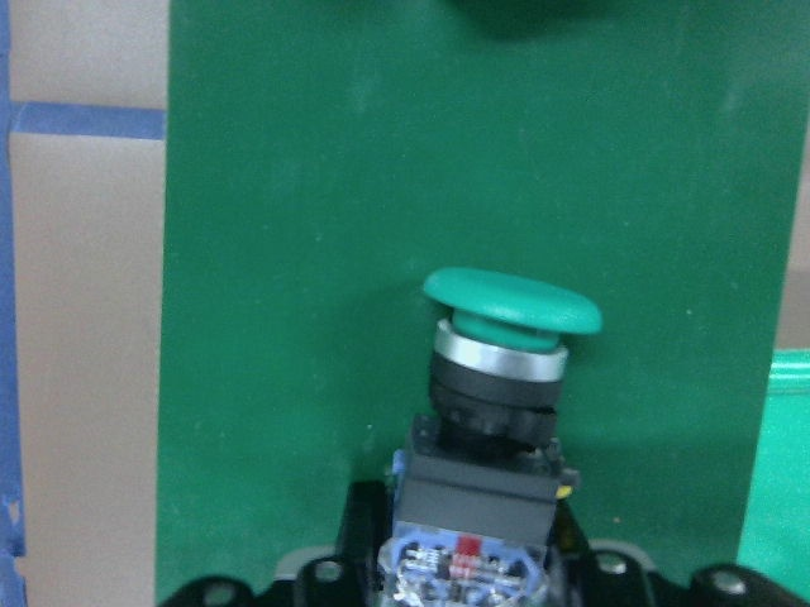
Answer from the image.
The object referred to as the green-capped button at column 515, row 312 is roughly 3.6cm long.
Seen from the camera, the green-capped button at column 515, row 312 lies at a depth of 11.6cm.
